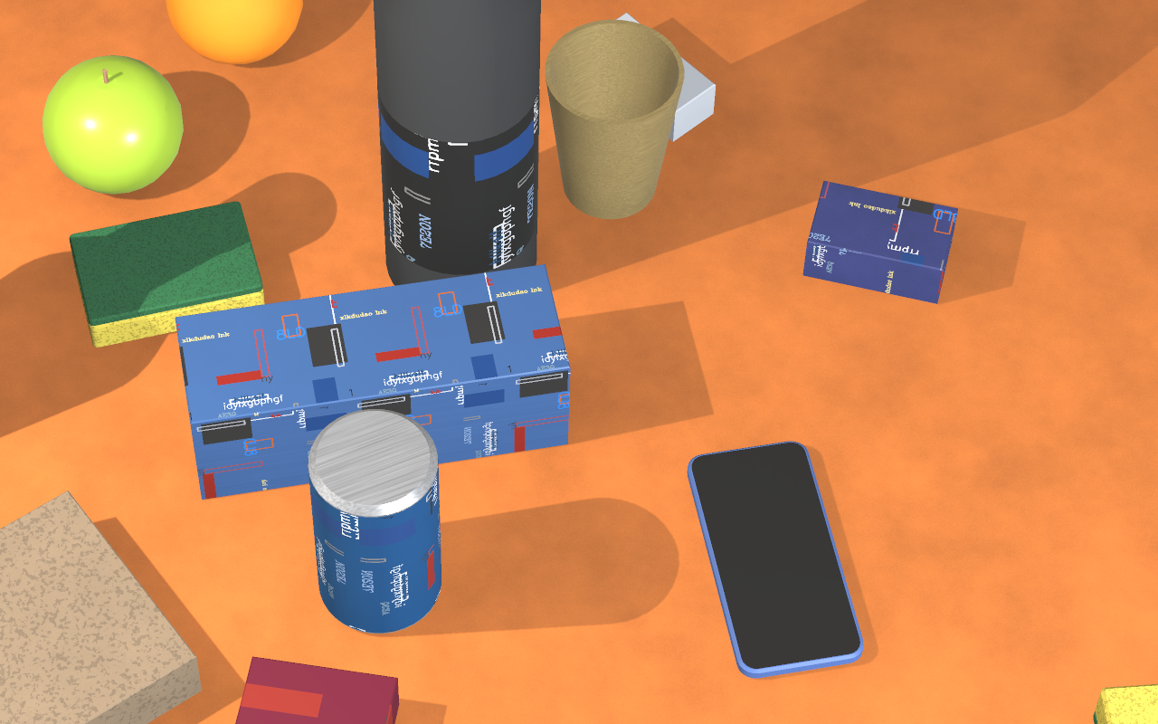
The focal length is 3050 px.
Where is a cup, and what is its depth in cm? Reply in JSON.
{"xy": [612, 89], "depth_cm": 179.2}
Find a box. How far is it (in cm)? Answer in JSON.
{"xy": [879, 242], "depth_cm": 175.1}
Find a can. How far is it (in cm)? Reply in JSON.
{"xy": [376, 519], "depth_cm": 153.4}
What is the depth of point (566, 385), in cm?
165.6
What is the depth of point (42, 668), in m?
1.57
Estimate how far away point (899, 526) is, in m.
1.68
